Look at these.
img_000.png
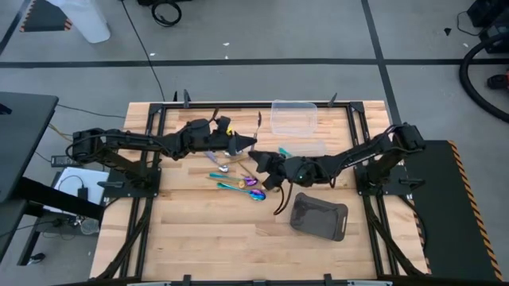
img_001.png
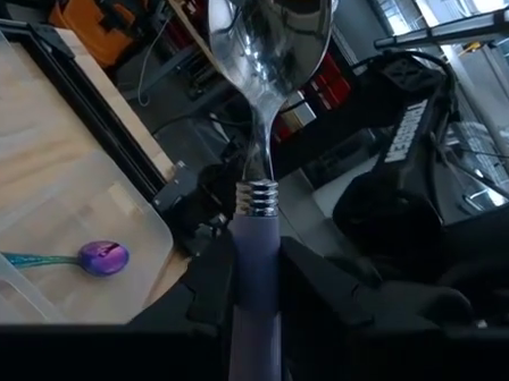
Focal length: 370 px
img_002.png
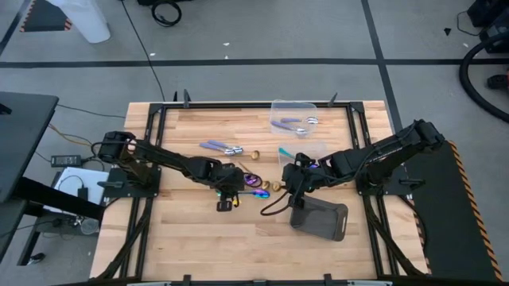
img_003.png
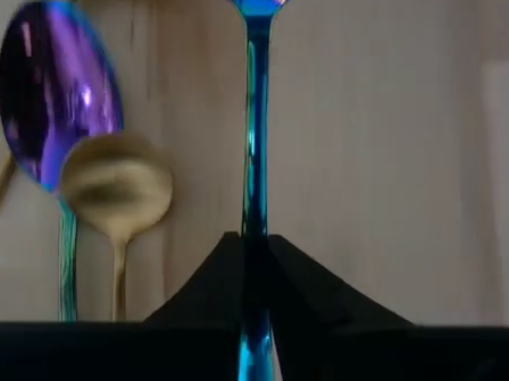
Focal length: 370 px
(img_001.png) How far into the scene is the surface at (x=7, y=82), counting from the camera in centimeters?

Approx. 44.3 cm.

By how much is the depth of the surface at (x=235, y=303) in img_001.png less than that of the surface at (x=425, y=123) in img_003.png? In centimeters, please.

7.1 cm.

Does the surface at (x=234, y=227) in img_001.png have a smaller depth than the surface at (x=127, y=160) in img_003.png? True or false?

True.

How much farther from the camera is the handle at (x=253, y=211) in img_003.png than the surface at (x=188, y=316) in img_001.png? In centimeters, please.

3.6 cm.

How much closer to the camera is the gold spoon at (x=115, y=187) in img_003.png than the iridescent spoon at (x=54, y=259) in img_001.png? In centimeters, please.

22.6 cm.

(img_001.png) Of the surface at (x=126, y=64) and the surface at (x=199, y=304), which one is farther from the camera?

The surface at (x=126, y=64).

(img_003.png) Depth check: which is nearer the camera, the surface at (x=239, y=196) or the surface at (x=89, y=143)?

The surface at (x=89, y=143).

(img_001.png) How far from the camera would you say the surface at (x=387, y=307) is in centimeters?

Approx. 6.6 cm.

